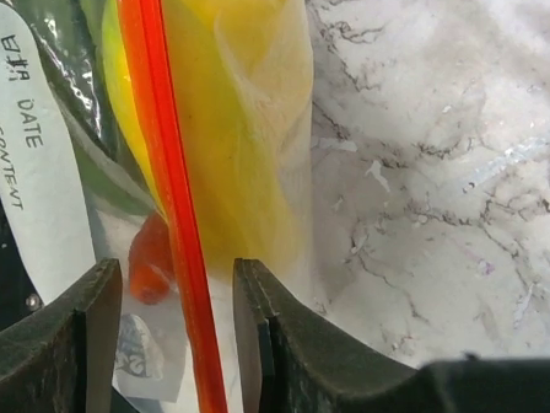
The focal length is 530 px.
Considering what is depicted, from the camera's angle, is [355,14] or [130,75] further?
[355,14]

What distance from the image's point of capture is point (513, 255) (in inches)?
9.65

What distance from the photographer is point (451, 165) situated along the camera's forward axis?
264 millimetres

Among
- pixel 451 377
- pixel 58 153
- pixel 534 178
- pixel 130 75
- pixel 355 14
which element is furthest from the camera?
pixel 355 14

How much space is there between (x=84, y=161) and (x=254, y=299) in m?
0.06

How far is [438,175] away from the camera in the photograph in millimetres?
266

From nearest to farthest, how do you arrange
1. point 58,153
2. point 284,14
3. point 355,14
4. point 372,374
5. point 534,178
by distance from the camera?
point 372,374 → point 58,153 → point 284,14 → point 534,178 → point 355,14

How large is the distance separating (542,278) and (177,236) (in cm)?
17.8

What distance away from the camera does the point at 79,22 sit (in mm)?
124

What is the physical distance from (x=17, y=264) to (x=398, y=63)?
0.30m

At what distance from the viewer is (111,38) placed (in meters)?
0.12

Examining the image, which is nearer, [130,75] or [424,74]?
[130,75]

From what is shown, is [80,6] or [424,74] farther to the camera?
[424,74]

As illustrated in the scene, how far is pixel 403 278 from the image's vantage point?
26.4 centimetres

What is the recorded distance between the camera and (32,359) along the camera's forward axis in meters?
0.07

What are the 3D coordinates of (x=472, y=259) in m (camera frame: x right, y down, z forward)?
(0.087, 0.024, 0.252)

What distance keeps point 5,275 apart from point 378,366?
391 millimetres

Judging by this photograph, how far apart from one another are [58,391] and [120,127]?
0.225 feet

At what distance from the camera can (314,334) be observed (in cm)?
9.1

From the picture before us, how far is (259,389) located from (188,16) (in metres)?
0.09

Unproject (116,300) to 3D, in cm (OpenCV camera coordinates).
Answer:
(-4.0, 2.4, 13.1)

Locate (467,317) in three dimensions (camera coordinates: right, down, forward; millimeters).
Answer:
(84, 49, 248)

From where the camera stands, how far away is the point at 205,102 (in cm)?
13.4
